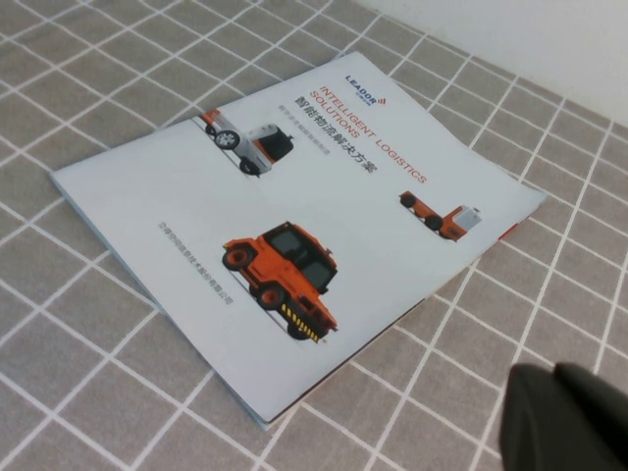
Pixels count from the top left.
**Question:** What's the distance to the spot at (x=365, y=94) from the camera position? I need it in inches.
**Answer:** Close to 20.1 in.

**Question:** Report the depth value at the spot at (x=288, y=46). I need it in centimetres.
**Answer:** The spot at (x=288, y=46) sits about 53.1 cm away.

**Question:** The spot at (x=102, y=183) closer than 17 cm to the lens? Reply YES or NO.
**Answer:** NO.

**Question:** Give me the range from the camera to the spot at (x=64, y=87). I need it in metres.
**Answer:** Roughly 0.440 m from the viewpoint.

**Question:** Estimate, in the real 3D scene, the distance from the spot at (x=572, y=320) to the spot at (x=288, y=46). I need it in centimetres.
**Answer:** Around 32.6 cm.

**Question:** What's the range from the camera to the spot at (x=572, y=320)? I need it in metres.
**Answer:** That's 0.407 m.

